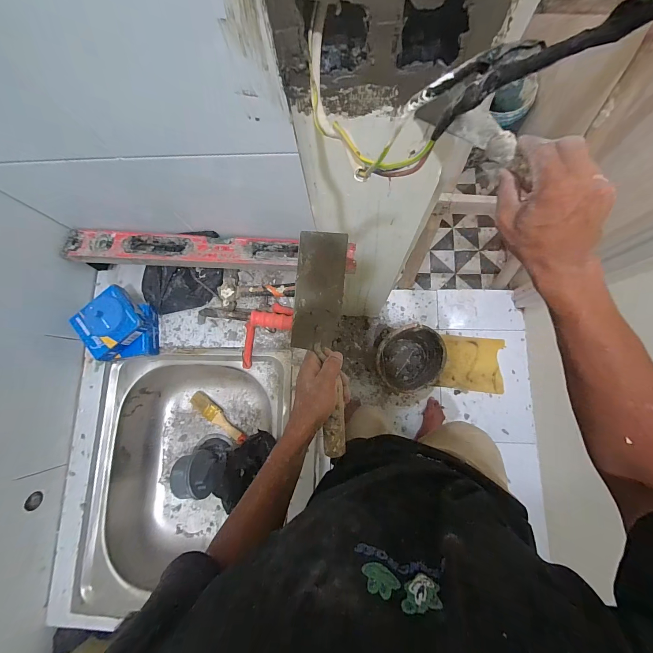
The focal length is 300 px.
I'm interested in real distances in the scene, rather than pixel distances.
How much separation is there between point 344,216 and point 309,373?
1.041 feet

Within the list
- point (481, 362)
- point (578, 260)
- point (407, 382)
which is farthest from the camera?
point (481, 362)

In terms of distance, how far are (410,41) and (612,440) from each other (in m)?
0.444

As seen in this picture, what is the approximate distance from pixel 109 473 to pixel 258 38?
2.510 ft

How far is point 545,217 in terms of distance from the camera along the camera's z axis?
0.911ft

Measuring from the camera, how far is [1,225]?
55.4cm

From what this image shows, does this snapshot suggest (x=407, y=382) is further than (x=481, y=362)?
No

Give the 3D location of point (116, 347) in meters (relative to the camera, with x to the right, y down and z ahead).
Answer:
(-0.409, 0.040, 0.592)

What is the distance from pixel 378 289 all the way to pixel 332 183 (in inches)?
22.83

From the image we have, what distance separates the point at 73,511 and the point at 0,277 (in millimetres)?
478

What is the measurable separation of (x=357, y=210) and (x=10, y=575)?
33.80 inches

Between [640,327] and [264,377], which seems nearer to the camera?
[264,377]

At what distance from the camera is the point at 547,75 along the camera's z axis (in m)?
1.243

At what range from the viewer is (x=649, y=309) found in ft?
2.743

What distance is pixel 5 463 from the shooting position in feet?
2.177

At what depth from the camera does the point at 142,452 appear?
2.244 feet

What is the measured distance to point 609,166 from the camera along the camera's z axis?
3.078 ft

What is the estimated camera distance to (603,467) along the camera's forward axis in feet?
1.030

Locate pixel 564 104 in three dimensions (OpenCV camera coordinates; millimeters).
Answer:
(949, -884, 1213)

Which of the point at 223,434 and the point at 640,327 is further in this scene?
the point at 640,327

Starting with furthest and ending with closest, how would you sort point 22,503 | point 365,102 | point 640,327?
point 640,327
point 22,503
point 365,102

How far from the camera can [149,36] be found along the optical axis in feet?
3.360

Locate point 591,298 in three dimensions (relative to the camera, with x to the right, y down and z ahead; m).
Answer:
(0.252, -0.026, 0.290)
